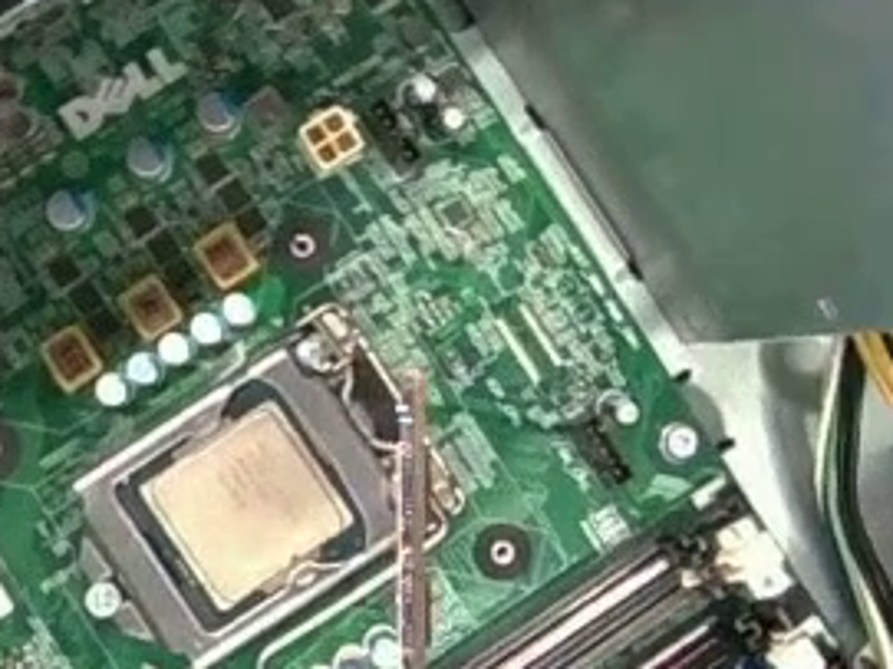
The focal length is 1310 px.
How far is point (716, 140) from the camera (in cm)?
20.9
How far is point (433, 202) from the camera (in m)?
0.271
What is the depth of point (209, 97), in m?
0.260
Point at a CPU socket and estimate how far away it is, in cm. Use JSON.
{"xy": [242, 515], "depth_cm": 26.0}
